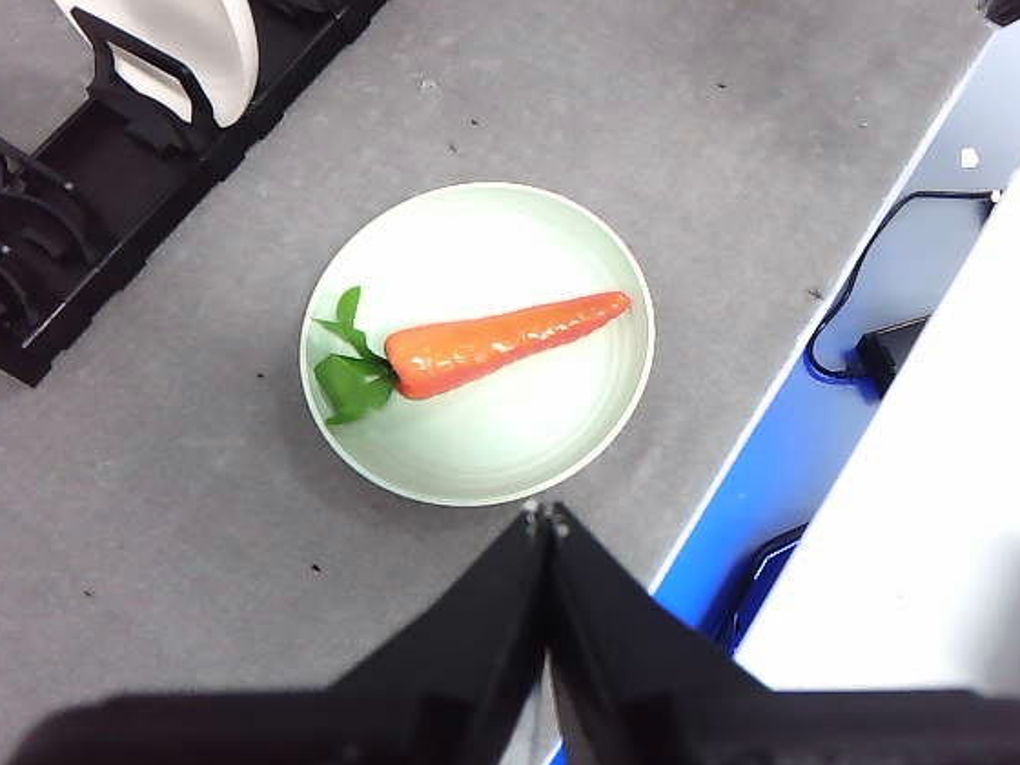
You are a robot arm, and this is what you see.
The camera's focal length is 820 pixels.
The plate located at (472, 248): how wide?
About 199 mm across.
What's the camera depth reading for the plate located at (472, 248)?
Depth: 503 mm.
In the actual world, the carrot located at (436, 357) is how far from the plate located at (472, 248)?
Close to 86 mm.
